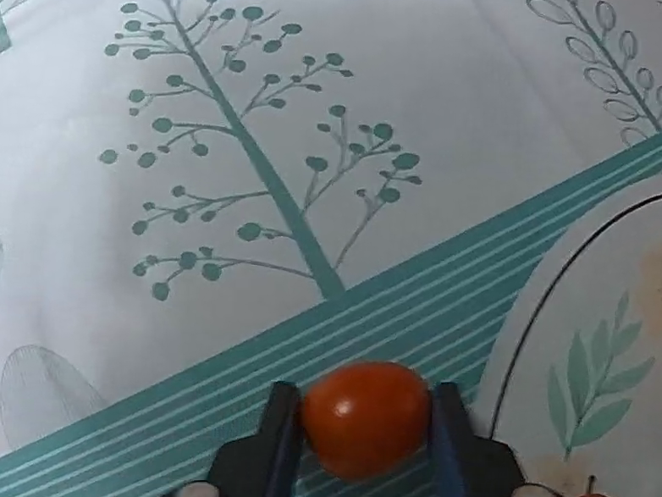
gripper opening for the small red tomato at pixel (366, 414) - 0.03 meters
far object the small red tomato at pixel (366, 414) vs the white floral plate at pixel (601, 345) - the white floral plate
